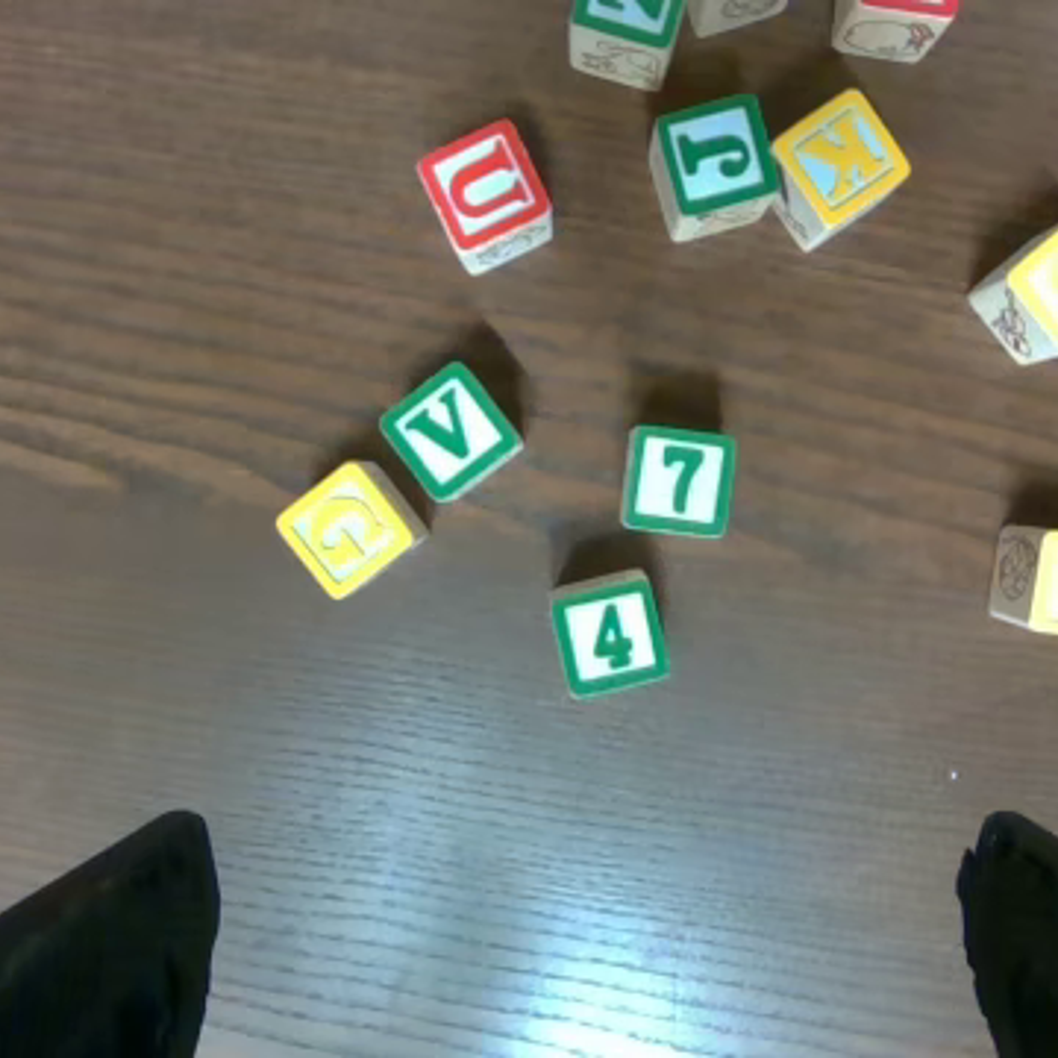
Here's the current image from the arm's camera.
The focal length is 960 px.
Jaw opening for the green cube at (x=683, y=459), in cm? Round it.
3 cm
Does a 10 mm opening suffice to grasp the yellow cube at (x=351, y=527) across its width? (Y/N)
N
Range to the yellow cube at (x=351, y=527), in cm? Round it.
28 cm
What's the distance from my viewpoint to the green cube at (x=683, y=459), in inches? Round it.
11 in
